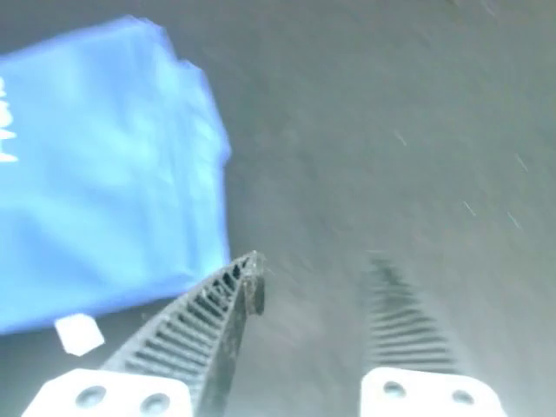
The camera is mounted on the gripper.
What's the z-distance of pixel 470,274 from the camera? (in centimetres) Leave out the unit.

24.0

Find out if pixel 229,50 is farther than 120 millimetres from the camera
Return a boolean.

True

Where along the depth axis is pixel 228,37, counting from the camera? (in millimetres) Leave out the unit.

250

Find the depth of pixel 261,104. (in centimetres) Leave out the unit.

24.4

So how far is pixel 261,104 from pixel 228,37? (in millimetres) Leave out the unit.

49

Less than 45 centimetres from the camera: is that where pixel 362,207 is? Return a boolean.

True

